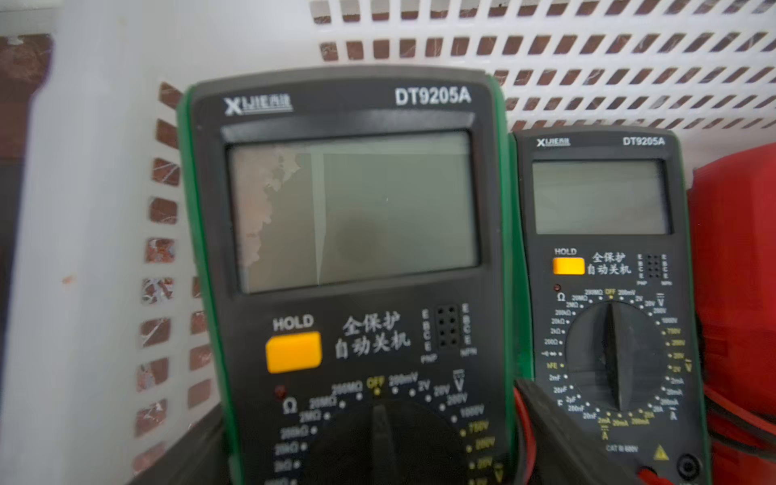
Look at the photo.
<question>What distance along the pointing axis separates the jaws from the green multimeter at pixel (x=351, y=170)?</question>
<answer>Around 0.2 in to go.</answer>
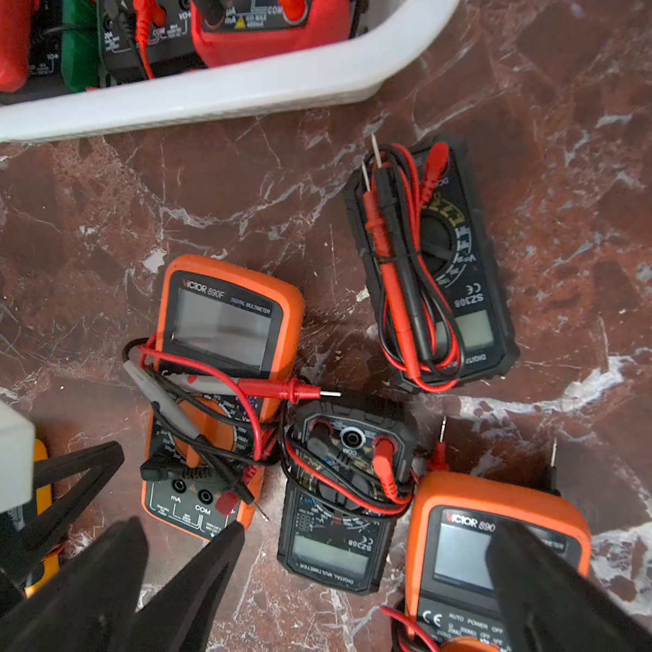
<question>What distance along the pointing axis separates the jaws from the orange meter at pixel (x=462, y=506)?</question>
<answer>Around 2.6 in to go.</answer>
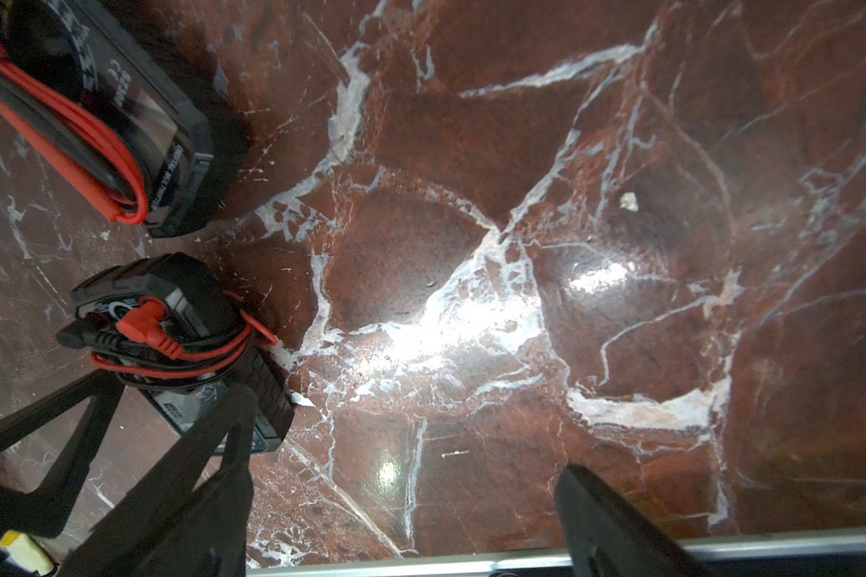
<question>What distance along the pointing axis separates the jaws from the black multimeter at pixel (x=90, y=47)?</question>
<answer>Around 3.2 in to go.</answer>
